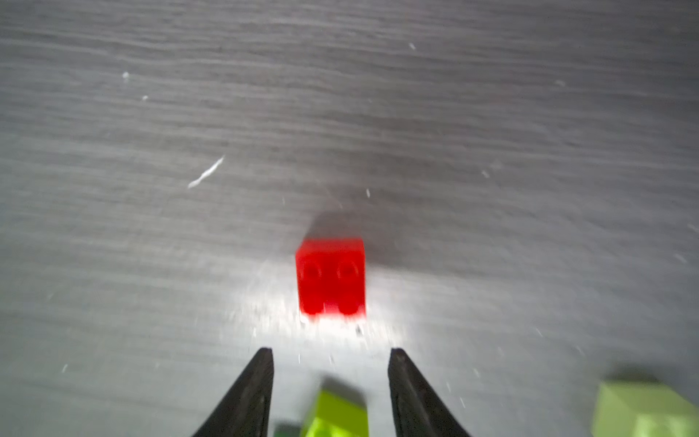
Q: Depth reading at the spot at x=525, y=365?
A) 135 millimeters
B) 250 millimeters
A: A
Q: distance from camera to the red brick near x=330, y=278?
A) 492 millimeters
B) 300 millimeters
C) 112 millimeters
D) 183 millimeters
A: C
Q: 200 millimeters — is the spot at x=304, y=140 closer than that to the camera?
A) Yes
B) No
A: A
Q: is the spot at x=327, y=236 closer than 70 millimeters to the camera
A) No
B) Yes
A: A
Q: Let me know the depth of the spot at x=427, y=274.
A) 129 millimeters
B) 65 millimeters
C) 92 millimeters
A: A
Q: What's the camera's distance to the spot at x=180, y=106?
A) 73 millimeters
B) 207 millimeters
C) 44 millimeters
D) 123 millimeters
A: D
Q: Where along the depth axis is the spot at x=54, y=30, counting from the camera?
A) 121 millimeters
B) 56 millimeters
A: A
